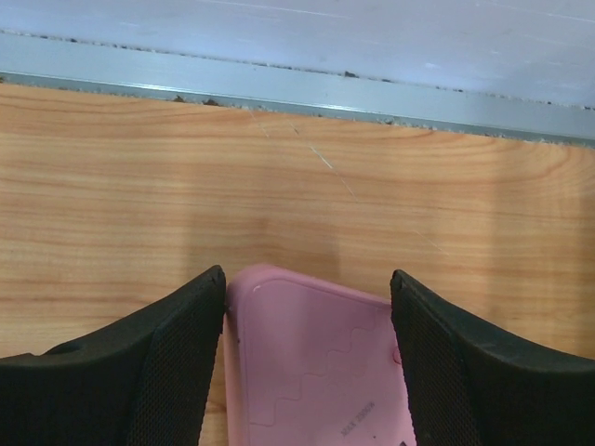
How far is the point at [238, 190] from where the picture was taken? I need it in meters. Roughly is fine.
0.19 meters
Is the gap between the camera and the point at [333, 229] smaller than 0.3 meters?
yes
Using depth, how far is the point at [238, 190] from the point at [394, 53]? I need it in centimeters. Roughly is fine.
10 centimeters
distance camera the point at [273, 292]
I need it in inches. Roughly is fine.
5 inches
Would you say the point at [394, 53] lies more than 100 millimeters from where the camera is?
yes
